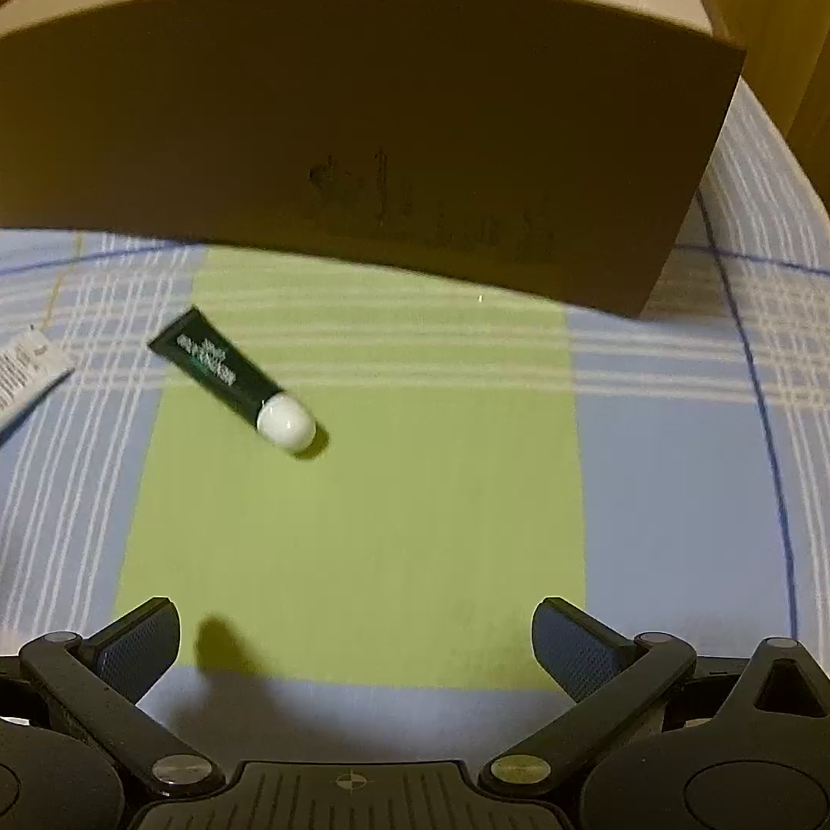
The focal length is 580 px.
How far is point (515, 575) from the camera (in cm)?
15.9
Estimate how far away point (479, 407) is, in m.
0.180
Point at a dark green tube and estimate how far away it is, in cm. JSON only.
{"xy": [228, 381], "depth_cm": 18.9}
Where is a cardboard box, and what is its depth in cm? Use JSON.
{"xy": [321, 139], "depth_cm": 15.6}
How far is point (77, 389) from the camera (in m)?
0.206
